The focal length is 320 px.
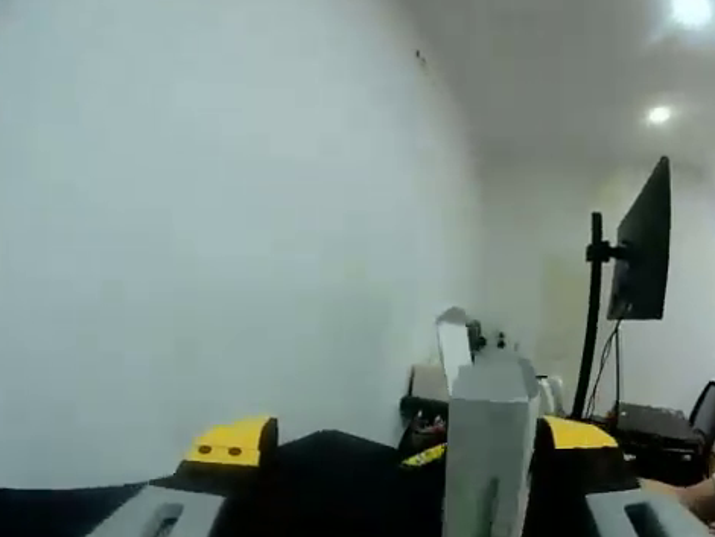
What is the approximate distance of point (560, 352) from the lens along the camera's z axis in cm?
193.8

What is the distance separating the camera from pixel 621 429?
1.570 ft

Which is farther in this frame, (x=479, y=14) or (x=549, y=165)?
(x=549, y=165)

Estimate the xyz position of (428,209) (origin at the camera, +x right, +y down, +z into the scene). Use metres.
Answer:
(0.321, -0.275, 1.435)

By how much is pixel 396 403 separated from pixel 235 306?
887 mm

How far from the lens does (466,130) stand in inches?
76.81

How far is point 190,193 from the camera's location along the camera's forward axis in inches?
19.91

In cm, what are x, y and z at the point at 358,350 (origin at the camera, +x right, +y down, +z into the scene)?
(-0.1, 25.8, 99.2)

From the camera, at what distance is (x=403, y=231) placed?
123.9 cm

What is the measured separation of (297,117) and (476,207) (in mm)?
1777

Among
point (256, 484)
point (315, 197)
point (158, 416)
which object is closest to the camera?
point (256, 484)

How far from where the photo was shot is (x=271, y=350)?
2.263 feet

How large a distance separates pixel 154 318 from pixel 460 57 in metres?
1.80

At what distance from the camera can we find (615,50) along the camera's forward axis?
92.5cm

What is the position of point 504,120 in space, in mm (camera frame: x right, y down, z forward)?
(983, -1041, 1889)

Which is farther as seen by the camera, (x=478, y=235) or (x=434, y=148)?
(x=478, y=235)

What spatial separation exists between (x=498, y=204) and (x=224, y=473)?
2592 mm

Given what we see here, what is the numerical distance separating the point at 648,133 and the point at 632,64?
71.3cm

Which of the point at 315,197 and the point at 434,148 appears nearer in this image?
the point at 315,197

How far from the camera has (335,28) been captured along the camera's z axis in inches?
31.15

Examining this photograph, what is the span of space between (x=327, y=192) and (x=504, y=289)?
1.86 m

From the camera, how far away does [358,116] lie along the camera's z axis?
3.070ft

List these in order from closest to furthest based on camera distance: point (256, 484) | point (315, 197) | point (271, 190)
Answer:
point (256, 484), point (271, 190), point (315, 197)
